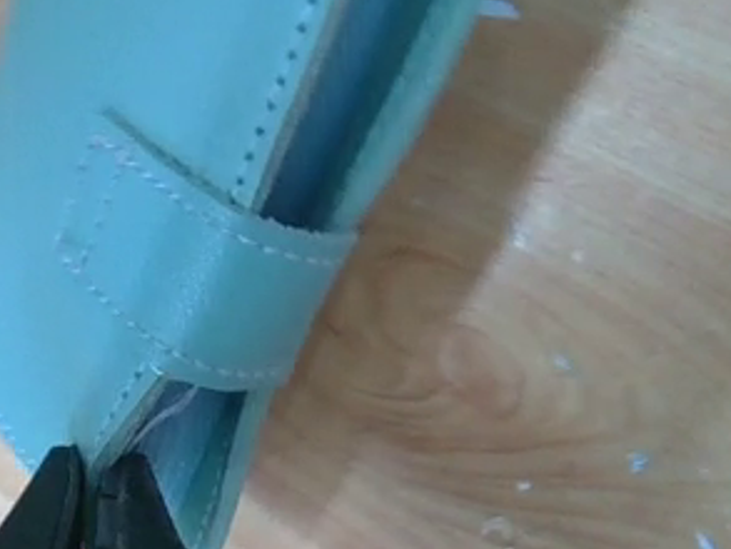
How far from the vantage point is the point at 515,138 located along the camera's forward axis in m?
0.155

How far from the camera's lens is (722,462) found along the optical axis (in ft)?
0.497

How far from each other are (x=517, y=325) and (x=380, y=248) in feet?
0.075

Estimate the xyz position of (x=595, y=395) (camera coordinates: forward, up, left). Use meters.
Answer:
(0.157, -0.017, -0.031)

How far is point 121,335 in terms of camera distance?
129 millimetres

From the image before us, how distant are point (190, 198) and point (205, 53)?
16mm

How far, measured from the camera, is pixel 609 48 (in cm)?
14.9

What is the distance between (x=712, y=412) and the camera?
5.95 inches

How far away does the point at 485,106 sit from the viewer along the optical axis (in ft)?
0.513

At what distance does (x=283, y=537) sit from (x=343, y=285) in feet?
0.147

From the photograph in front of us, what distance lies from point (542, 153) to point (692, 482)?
0.048m

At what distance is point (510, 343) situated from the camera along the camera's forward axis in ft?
0.525

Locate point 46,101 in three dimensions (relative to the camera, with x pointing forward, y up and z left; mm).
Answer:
(139, 23, 42)

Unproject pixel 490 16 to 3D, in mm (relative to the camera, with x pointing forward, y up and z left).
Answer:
(154, 35, -16)

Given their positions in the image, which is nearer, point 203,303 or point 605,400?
point 203,303

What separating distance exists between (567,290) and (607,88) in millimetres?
27

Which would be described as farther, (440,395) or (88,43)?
(440,395)

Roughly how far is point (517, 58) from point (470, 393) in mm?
48

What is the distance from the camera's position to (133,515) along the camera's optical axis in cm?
11.3

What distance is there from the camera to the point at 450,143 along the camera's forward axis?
159mm

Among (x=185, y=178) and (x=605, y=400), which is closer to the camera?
(x=185, y=178)
